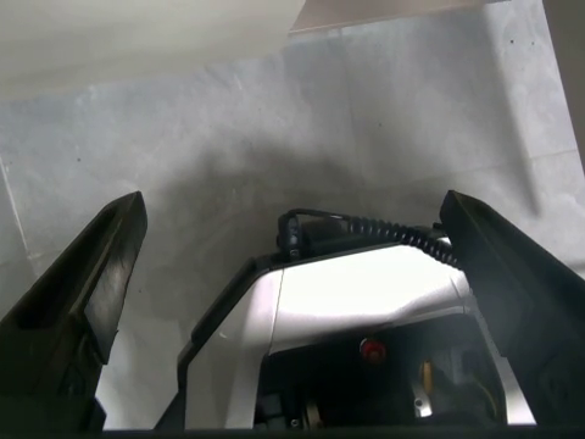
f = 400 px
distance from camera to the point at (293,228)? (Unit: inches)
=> About 17.9 inches
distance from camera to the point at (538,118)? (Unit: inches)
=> About 27.0 inches
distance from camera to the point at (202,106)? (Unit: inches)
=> About 23.2 inches
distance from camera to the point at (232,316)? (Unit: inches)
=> About 17.2 inches
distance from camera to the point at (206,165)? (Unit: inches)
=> About 24.1 inches
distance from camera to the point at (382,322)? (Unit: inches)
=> About 18.1 inches
